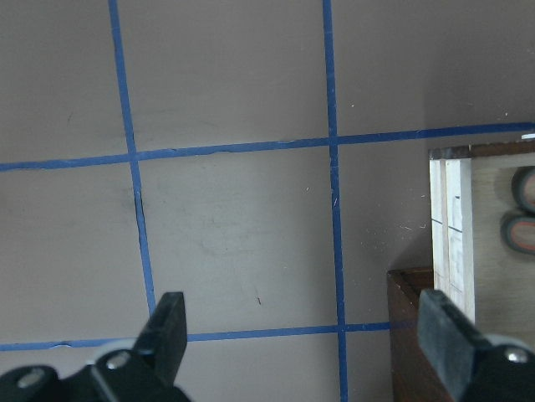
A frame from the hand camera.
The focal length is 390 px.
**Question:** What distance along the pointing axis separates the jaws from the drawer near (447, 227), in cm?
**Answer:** 17 centimetres

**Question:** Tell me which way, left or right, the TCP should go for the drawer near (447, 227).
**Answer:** Right

